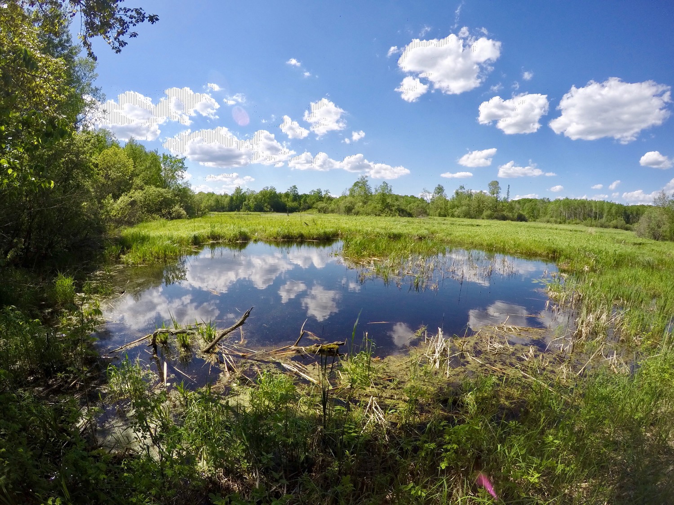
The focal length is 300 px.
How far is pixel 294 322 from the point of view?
785 cm

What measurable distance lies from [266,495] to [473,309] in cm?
861

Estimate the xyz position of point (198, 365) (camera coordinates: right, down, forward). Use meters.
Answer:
(-2.60, 2.13, 5.66)

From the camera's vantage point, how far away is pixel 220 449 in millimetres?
3139

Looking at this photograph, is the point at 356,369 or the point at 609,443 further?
the point at 356,369

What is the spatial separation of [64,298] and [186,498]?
7666 mm

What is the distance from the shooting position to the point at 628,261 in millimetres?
15562

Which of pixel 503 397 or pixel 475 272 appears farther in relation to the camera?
pixel 475 272

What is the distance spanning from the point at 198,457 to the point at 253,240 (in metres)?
21.2

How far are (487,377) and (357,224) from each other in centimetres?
2734

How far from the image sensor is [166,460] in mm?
2631

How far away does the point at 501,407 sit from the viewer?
15.3 ft

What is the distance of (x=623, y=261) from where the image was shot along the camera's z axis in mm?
15336

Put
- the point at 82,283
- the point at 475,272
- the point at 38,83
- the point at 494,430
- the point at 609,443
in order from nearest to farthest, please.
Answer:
the point at 609,443 → the point at 494,430 → the point at 38,83 → the point at 82,283 → the point at 475,272

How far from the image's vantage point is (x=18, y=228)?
9.20 meters

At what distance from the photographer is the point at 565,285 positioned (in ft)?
35.2

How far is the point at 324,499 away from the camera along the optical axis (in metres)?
2.79

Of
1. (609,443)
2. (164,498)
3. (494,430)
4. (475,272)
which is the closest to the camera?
(164,498)

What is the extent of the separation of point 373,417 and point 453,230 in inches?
1154

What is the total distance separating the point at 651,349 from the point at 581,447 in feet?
15.9

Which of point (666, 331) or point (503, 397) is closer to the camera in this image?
point (503, 397)

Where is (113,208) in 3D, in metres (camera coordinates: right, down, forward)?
(-14.73, -2.87, 19.77)

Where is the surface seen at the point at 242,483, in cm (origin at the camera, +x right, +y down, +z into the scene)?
(-95, 233, 304)
